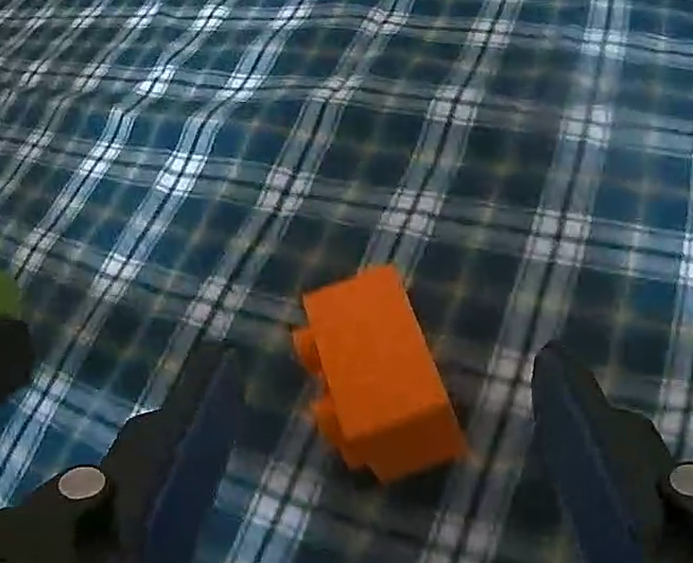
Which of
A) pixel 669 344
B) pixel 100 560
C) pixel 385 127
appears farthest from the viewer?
pixel 385 127

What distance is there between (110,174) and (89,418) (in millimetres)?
86

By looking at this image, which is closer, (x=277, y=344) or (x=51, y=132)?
(x=277, y=344)

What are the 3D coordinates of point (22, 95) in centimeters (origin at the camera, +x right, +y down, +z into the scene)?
(-13.9, -7.3, 24.5)

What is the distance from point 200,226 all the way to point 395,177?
57 millimetres

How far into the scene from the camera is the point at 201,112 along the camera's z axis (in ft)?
0.68

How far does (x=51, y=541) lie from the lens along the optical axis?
0.07m

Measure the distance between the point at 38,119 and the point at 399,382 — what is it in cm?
19.7

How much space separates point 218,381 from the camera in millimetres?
101

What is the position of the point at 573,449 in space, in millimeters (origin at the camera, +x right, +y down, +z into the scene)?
(31, 25, 87)

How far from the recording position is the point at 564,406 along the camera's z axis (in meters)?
0.09

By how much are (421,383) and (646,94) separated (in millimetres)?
118

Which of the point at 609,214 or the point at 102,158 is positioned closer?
the point at 609,214

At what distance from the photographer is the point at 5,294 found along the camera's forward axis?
153 mm

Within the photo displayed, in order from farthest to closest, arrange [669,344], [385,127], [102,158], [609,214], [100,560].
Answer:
[102,158]
[385,127]
[609,214]
[669,344]
[100,560]

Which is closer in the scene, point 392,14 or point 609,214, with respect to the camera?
point 609,214

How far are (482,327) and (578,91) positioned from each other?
0.266 ft

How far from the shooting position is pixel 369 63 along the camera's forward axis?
0.663 feet

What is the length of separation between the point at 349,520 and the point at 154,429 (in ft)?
0.19

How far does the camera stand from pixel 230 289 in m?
0.17

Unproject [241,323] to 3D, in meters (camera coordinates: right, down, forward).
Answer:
(-0.026, 0.011, 0.162)

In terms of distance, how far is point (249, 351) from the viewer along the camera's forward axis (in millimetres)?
157

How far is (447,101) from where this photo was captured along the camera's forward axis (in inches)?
7.29
